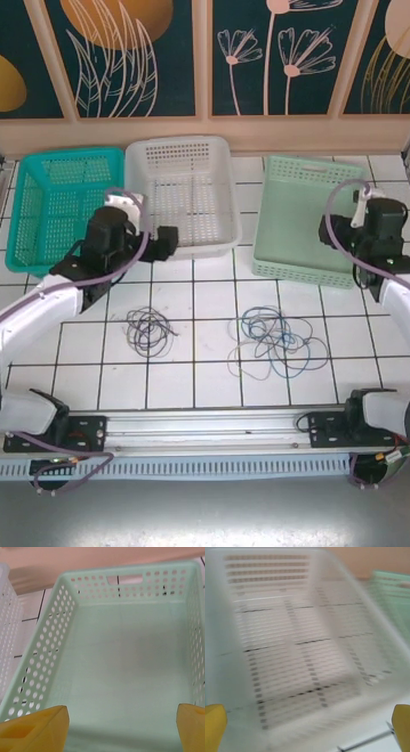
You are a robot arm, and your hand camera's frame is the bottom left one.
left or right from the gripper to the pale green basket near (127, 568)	right
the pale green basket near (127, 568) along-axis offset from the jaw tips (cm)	26.2
